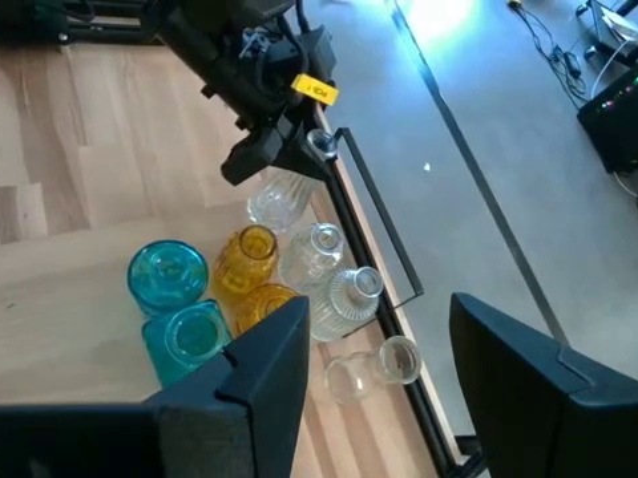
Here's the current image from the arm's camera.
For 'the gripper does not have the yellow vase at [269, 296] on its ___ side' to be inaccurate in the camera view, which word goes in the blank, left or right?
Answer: left
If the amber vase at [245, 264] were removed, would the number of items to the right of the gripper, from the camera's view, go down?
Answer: no
